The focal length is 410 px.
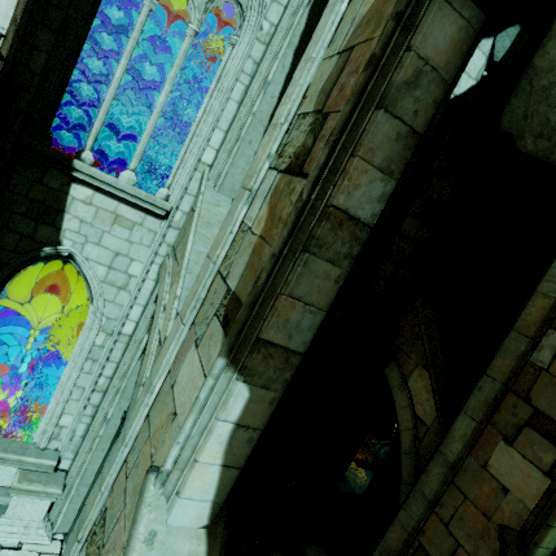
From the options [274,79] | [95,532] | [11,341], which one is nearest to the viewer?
[95,532]

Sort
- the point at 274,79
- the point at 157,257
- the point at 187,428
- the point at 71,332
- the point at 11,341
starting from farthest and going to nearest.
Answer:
1. the point at 71,332
2. the point at 11,341
3. the point at 157,257
4. the point at 274,79
5. the point at 187,428

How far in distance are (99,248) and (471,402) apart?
786 centimetres

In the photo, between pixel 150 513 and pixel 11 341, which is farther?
pixel 11 341

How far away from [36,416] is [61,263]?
554 centimetres

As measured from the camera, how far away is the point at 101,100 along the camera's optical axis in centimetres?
821

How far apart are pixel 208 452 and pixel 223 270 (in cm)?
198

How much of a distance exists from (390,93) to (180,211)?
19.6 ft

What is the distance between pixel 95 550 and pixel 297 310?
13.5 feet

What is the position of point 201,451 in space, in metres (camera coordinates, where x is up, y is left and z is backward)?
(-1.57, 0.68, -3.75)

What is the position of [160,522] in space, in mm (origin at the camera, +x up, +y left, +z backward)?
(-2255, 1076, -3827)

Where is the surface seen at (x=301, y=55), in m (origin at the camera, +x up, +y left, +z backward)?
(4.17, -0.45, -7.83)

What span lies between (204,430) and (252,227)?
2105 millimetres

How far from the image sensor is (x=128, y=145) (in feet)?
50.6

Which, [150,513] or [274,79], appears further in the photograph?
[274,79]

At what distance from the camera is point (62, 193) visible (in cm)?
793

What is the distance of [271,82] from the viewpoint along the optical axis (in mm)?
7823

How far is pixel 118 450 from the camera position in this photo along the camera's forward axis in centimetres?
558

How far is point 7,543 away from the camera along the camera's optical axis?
8721mm

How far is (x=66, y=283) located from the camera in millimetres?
16224

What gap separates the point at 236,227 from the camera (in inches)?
192

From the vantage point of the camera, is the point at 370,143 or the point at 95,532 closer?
the point at 370,143

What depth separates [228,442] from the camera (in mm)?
3774
